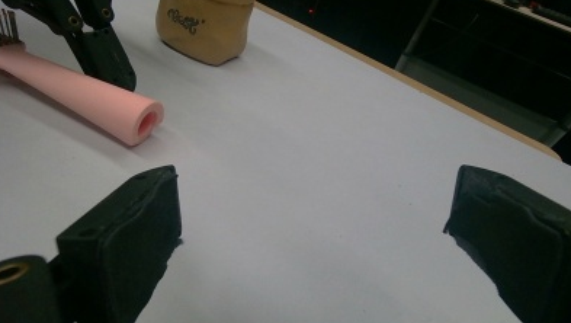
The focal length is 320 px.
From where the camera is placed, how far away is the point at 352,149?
25.4cm

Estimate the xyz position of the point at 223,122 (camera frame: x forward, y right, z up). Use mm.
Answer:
(232, -46, 28)

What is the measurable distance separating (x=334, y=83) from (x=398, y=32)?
142.2cm

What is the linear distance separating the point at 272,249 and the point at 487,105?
1.695m

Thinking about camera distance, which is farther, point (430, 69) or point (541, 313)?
point (430, 69)

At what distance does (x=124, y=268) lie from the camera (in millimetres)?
64

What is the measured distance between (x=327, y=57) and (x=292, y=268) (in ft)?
1.029

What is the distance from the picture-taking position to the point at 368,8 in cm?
159.7

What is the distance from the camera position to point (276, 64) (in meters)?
0.339

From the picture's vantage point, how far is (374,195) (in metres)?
0.217

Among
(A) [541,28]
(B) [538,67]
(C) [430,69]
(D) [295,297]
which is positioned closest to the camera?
(D) [295,297]

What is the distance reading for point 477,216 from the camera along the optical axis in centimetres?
8.3

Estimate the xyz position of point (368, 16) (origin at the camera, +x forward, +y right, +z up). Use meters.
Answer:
(1.611, 0.427, 0.746)

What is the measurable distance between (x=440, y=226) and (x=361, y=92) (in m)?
0.182

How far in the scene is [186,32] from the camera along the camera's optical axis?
0.277 m

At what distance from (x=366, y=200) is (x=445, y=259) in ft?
0.191

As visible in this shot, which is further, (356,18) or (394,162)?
(356,18)

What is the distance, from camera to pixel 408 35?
152.9cm

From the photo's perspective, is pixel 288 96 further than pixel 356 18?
No

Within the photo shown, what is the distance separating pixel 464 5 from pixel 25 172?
3.747 feet

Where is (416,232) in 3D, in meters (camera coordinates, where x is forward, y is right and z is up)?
(0.201, 0.084, -0.045)

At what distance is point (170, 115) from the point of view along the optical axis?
0.220 m

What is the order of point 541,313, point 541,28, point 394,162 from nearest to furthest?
point 541,313
point 394,162
point 541,28
